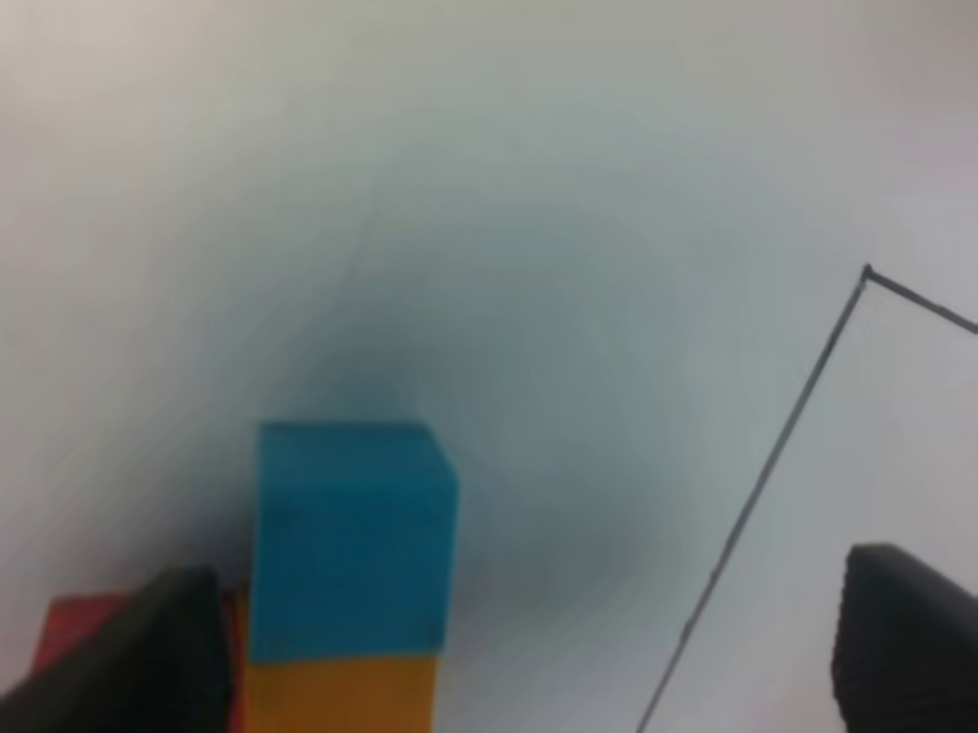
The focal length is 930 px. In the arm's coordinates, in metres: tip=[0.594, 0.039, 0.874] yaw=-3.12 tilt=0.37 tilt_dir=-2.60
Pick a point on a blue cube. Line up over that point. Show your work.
Blue cube: at (350, 536)
Going straight down, the gripper lands at: (359, 423)
Offset right in the picture ≈ -0.008 m
Offset up in the picture ≈ -0.013 m
Picture right, in the arm's axes = (cos(yaw), sin(yaw)) = (cos(-3.12), sin(-3.12)) = (-1.000, -0.022)
Picture up, in the arm's axes = (-sin(yaw), cos(yaw)) = (0.022, -1.000)
Move = offset right · picture right + offset up · picture up = -0.008 · (-1.000, -0.022) + (-0.013) · (0.022, -1.000) = (0.008, 0.013) m
Target = tip + move = (0.594, 0.039) + (0.008, 0.013) = (0.602, 0.052) m
Length of the move = √(0.008² + 0.013²) = 0.015 m
Already lined up (within 0.02 m)? 0.015 < 0.02, so yes
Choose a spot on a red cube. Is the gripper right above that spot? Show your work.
Red cube: at (68, 626)
Going straight down, the gripper lands at: (359, 423)
Offset right in the picture ≈ -0.060 m
Offset up in the picture ≈ -0.040 m
Picture right, in the arm's axes = (cos(yaw), sin(yaw)) = (cos(-3.12), sin(-3.12)) = (-1.000, -0.022)
Picture up, in the arm's axes = (-sin(yaw), cos(yaw)) = (0.022, -1.000)
Move = offset right · picture right + offset up · picture up = -0.060 · (-1.000, -0.022) + (-0.040) · (0.022, -1.000) = (0.059, 0.041) m
Target = tip + move = (0.594, 0.039) + (0.059, 0.041) = (0.653, 0.080) m
Length of the move = √(0.059² + 0.041²) = 0.072 m
Lined up (within 0.02 m)? 0.072 ≥ 0.02, so no
